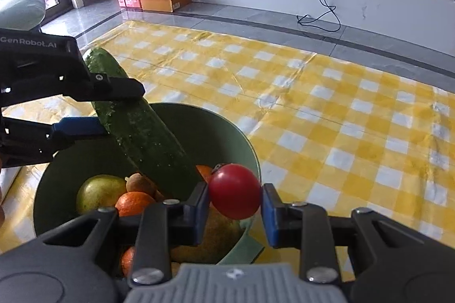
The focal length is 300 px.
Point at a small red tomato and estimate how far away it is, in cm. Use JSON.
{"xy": [234, 188], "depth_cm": 13.2}
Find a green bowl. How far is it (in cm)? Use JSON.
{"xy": [210, 138], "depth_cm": 28.5}
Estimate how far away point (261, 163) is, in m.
0.329
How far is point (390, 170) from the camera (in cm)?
30.5
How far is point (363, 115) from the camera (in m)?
0.378
